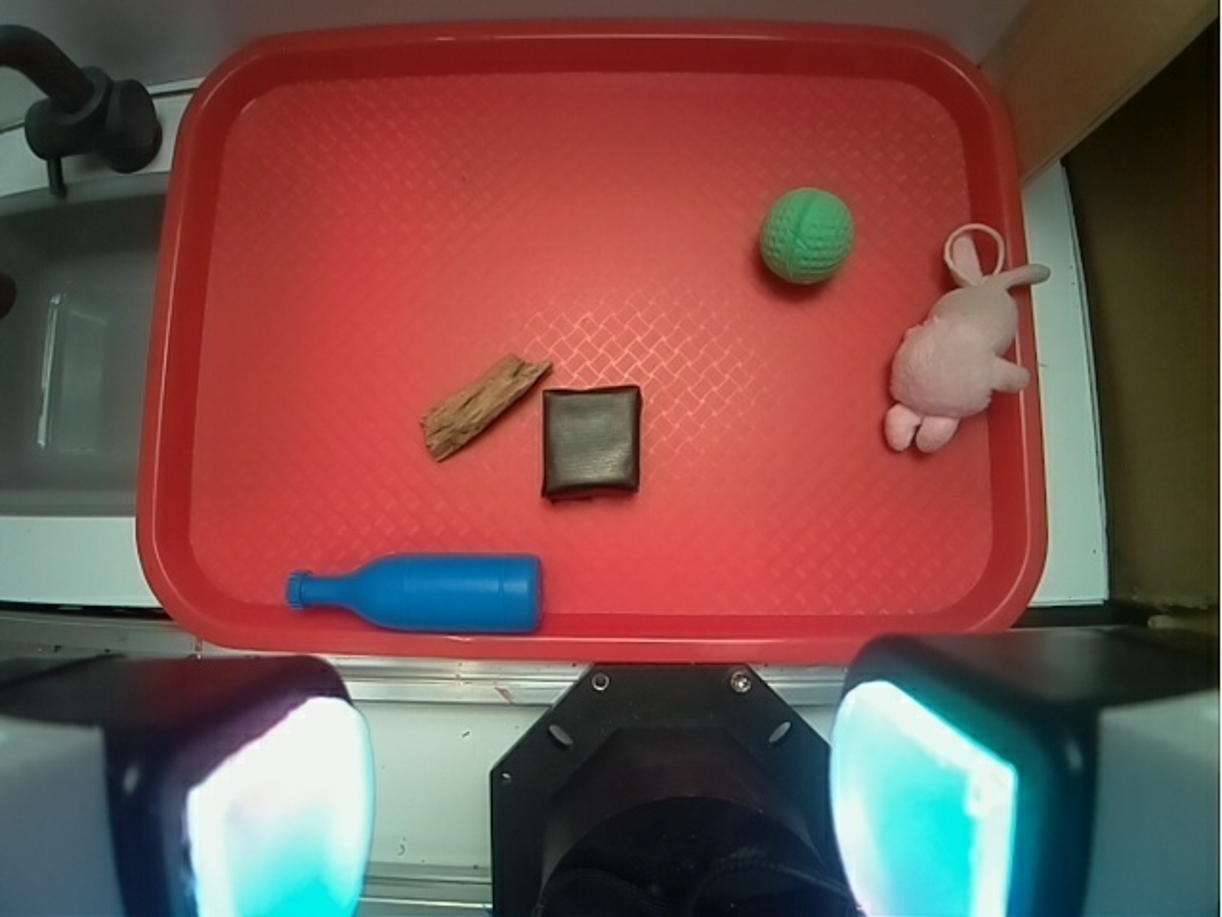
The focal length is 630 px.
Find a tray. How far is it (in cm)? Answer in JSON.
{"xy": [342, 230], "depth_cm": 30.9}
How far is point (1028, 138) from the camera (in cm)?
28.4
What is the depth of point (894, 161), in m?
0.306
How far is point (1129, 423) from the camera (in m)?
0.274
